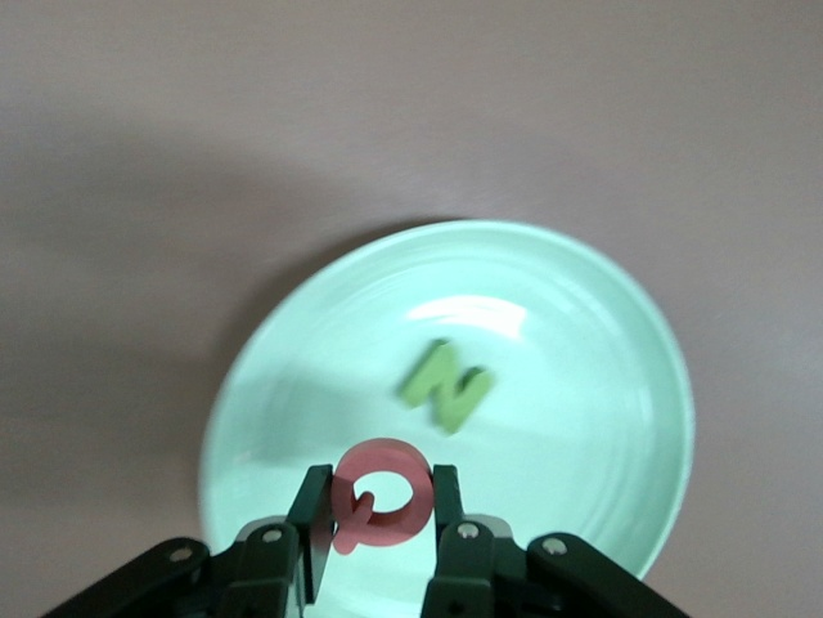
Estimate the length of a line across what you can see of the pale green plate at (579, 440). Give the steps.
Real span: about 18.5 cm
Edge pixels: (227, 379), (690, 405)
Span in the image = sqrt((690 - 227)^2 + (405 - 379)^2) = 464 px
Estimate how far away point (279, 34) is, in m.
0.177
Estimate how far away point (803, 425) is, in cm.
25.7
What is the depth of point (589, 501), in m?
0.228
